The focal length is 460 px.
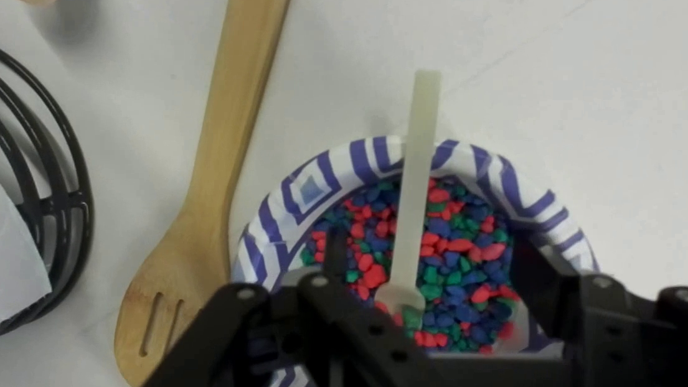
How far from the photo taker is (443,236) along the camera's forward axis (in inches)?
7.60

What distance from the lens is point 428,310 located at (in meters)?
0.207

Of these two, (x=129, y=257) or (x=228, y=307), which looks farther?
(x=129, y=257)

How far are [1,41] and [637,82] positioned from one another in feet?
0.936

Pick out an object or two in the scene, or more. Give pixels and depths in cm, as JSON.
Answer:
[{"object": "pale spoon", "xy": [414, 186], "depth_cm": 16.7}, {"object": "paper bowl", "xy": [334, 173], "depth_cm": 17.5}]

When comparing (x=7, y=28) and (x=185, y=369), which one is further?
(x=7, y=28)

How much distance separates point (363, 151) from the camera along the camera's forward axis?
169 mm

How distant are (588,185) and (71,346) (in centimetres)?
28.3

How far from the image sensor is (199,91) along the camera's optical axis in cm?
21.2

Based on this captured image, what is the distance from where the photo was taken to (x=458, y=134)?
0.196 m

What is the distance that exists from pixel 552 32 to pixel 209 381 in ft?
0.571

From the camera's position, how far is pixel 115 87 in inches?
8.64

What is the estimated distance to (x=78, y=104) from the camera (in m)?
0.225

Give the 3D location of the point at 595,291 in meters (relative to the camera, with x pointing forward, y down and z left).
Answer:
(0.117, 0.025, -0.065)

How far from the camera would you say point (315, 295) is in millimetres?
115

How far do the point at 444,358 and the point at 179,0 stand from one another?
0.187m

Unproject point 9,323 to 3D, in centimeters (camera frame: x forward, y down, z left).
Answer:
(22.5, 6.4, 16.5)

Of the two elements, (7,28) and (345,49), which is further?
(7,28)
